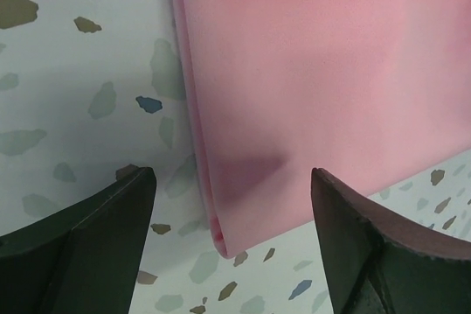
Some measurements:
Looking down the gripper's axis, the fingertips are behind the pink cloth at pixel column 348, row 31 by 5 centimetres.
To be in line with the pink cloth, the fingertips should slide 5 centimetres to the right.
